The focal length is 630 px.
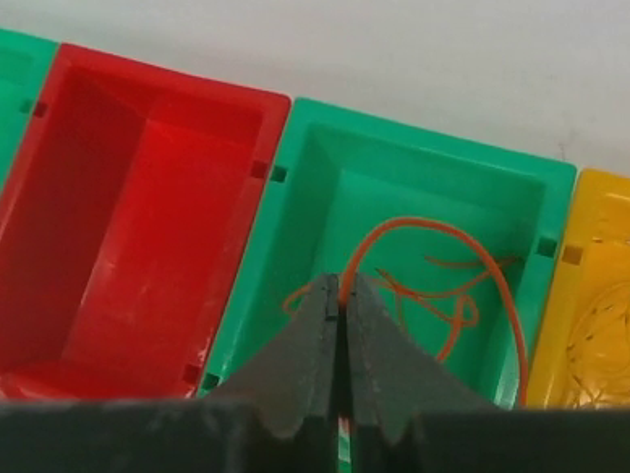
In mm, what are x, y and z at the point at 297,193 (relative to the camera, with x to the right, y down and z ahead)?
(-7, -19, 275)

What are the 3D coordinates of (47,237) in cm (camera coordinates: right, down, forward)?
(-13.1, 0.0, 31.7)

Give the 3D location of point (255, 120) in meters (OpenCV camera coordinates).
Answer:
(-0.027, -0.053, 0.288)

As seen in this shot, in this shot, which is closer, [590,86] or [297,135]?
[297,135]

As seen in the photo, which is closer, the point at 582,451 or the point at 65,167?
the point at 582,451

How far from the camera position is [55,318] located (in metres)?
0.34

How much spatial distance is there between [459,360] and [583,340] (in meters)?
0.06

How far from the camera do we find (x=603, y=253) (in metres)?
0.29

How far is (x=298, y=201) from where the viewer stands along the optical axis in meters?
0.28

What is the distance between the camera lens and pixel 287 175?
263 millimetres

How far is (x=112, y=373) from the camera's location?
34.7 cm

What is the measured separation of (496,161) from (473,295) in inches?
3.42

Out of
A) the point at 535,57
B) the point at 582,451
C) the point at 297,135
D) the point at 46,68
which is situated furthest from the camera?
the point at 535,57

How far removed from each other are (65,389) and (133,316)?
5.3 centimetres

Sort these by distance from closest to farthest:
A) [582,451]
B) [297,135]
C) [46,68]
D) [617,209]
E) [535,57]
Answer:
[582,451], [617,209], [297,135], [46,68], [535,57]

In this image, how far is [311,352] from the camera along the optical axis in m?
0.10

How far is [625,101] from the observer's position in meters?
0.31

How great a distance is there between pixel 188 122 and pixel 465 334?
7.08 inches

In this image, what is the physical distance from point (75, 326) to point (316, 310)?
0.900 ft

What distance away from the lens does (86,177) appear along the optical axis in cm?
33.1

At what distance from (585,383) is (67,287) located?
0.27 meters

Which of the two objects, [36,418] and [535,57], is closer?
[36,418]

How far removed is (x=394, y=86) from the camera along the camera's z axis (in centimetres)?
34.2
